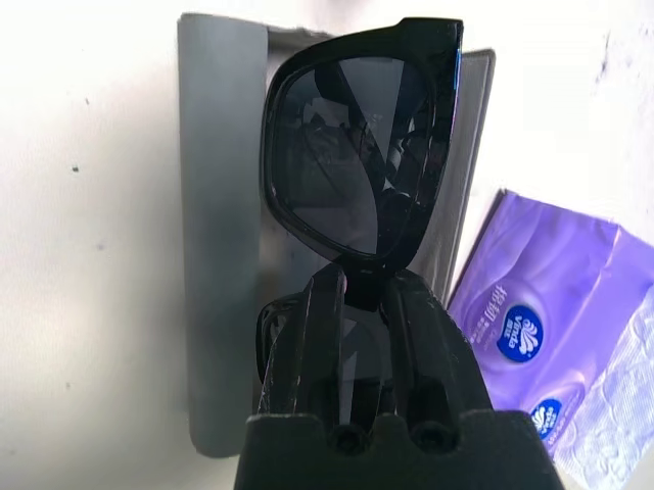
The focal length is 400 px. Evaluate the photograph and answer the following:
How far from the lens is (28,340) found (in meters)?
0.135

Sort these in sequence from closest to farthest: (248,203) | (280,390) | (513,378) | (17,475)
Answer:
(280,390) → (248,203) → (17,475) → (513,378)

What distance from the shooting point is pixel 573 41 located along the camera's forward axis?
203 mm

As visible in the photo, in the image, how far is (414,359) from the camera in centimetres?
8.2

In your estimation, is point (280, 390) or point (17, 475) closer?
point (280, 390)

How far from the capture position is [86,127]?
0.122 meters

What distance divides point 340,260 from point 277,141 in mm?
40

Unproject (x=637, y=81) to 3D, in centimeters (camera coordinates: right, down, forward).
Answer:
(18.7, -9.8, 23.7)

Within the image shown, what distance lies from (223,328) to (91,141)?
0.072 meters

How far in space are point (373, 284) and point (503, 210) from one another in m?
0.121

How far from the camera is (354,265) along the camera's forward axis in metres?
0.118

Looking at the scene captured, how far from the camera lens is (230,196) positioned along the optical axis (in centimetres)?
12.3

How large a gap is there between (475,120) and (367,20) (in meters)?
0.062

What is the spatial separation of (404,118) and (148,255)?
9.9 cm

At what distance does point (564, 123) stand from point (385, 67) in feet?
0.553

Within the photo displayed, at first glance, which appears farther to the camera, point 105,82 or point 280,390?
point 105,82

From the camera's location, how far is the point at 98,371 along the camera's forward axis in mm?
150

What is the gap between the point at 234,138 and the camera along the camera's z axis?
11.8cm

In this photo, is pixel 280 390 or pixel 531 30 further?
pixel 531 30

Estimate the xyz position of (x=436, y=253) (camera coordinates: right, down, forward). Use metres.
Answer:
(0.041, 0.003, 0.145)

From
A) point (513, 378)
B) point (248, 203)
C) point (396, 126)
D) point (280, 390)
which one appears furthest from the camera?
point (513, 378)

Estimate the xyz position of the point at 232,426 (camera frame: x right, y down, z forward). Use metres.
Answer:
(-0.033, 0.068, 0.151)

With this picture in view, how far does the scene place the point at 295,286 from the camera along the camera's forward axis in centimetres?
17.4
